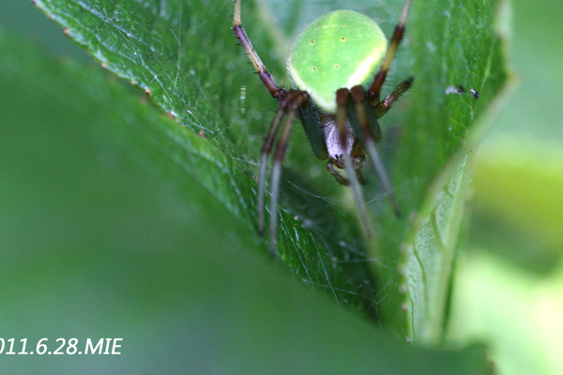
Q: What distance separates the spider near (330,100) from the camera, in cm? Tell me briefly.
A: Roughly 6.4 cm.
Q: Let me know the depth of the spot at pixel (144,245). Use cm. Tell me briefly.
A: It's 4.6 cm away.
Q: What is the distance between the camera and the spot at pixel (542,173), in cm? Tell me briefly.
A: That's 7.5 cm.
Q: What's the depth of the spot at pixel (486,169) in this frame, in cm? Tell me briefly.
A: The camera is 7.7 cm from the spot at pixel (486,169).
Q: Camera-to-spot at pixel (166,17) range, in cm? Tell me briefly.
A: That's 6.1 cm.
